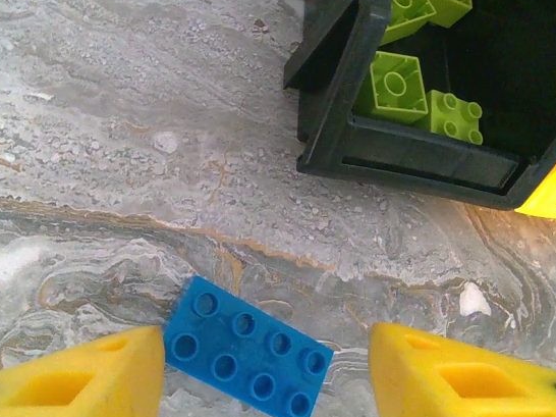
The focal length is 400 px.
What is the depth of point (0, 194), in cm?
15.0
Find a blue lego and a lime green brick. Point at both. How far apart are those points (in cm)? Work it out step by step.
Blue lego: pixel (220, 339), depth ≈ 14.4 cm
Lime green brick: pixel (392, 94), depth ≈ 19.8 cm
Offset in the image plane ≈ 13.0 cm
Depth offset = 19.8 - 14.4 = 5.4 cm
Straight-line distance = sqrt(offset in the image plane^2 + depth offset^2) = sqrt(13.0^2 + 5.4^2) = 14.1 cm
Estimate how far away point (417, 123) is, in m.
0.214
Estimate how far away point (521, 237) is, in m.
0.238
